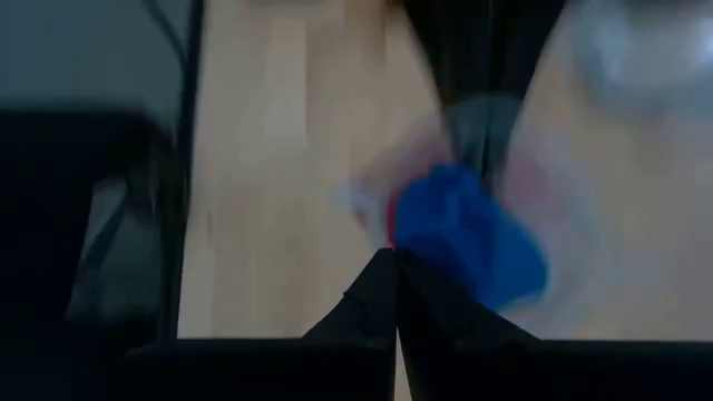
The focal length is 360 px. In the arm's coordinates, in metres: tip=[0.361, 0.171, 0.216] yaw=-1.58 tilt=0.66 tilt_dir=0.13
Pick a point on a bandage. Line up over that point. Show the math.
Bandage: at (468, 236)
Spot straight below the gripper: (398, 295)
Error right in the picture ≈ 0.022 m
Error up in the picture ≈ 0.007 m
Picture right, in the arm's axes = (cos(yaw), sin(yaw)) = (cos(-1.58), sin(-1.58)) = (-0.009, -1.000)
Picture up, in the arm's axes = (-sin(yaw), cos(yaw)) = (1.000, -0.009)
Move = error right × picture right + error up × picture up = 0.022 × (-0.009, -1.000) + 0.007 × (1.000, -0.009) = (0.007, -0.022) m
Goal = tip + move = (0.361, 0.171) + (0.007, -0.022) = (0.368, 0.149) m
Distance to move = √(0.007² + (-0.022)²) = 0.023 m
Lined up before moving (within 0.02 m)? 0.023 ≥ 0.02, so no
